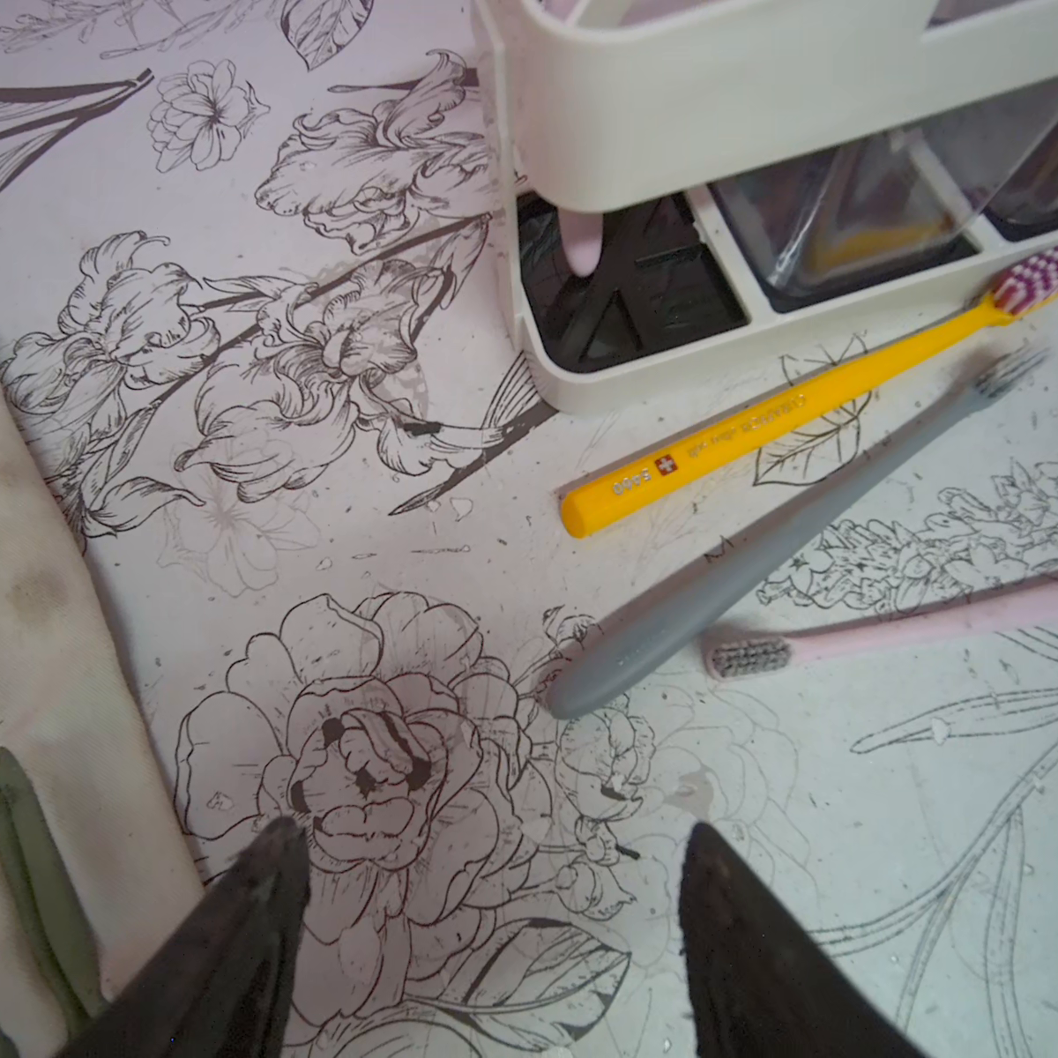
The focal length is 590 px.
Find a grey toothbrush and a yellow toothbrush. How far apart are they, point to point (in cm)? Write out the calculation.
Grey toothbrush: at (636, 644), depth ≈ 17.0 cm
Yellow toothbrush: at (1035, 280), depth ≈ 18.7 cm
Difference in the image plane ≈ 16.7 cm
Depth difference = 18.7 - 17.0 = 1.7 cm
Total distance = √(difference in the image plane² + depth difference²) = √(16.7² + 1.7²) = 16.8 cm
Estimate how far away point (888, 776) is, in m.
0.160
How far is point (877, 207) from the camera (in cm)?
18.5
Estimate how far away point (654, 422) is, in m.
0.201
